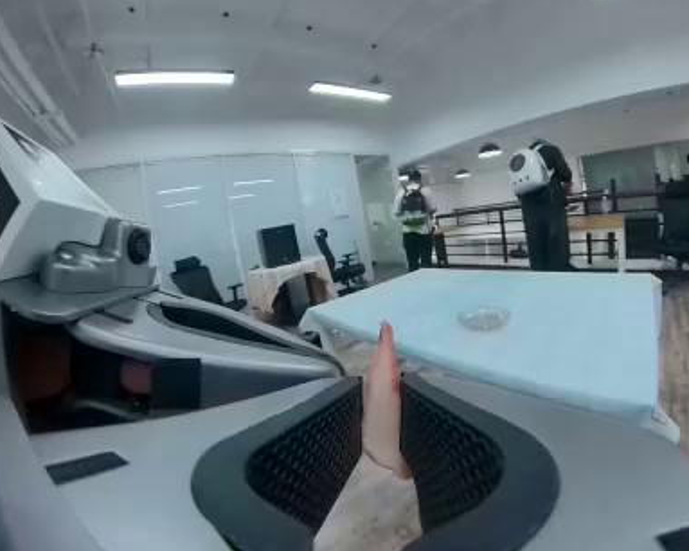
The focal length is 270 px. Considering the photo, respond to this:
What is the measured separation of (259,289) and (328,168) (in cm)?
206.8

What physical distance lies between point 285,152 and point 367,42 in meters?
1.954

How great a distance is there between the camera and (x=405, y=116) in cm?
423.8

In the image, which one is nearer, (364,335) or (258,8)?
(364,335)

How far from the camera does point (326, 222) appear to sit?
4.116 metres

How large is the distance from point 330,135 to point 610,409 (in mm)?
4468

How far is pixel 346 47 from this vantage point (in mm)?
2990

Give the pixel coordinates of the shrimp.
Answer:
[384,397]

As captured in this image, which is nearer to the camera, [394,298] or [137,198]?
[394,298]

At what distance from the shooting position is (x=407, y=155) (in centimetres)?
451.6

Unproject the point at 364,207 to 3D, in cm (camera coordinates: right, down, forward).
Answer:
(31.7, -112.7, 445.7)

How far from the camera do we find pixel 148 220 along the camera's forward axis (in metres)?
3.155

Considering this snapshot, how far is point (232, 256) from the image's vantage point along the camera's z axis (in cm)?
362.0

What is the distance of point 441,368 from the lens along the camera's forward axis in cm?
64.3

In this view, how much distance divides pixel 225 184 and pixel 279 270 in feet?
5.048

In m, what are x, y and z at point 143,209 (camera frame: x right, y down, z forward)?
(-2.603, -0.762, 3.109)

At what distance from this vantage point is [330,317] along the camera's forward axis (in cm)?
113.7

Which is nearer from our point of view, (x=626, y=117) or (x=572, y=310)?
(x=572, y=310)
